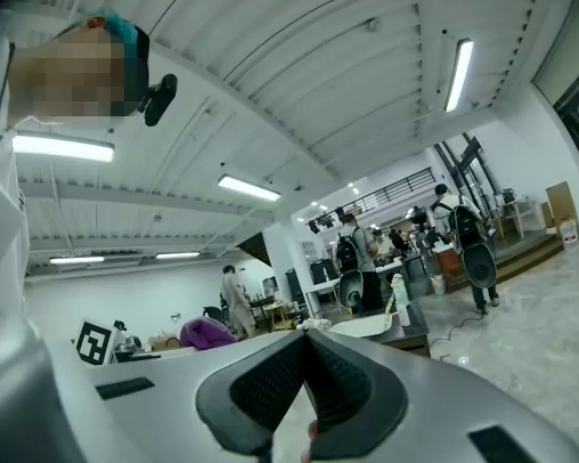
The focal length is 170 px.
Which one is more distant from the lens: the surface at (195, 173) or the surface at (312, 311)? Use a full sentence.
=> From the camera's viewpoint, the farther of the surface at (195, 173) and the surface at (312, 311) is the surface at (312, 311).
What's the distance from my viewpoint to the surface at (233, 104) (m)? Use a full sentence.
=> The camera sees the surface at (233, 104) at a depth of 1.32 m.
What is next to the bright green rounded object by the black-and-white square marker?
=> The rounded object near the black-and-white marker is purple, not bright green.
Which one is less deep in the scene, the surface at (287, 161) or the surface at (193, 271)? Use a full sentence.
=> Weighing the surface at (287, 161) against the surface at (193, 271) for camera distance, the nearer is the surface at (287, 161).
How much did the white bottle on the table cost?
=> I can't tell from the photo what the bottle cost.
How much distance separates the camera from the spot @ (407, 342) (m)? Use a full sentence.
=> The spot @ (407, 342) sits 0.59 m from the camera.
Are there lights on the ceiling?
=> Yes, there are several long lights on the ceiling.
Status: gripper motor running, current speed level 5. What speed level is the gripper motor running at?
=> Speed level 5.
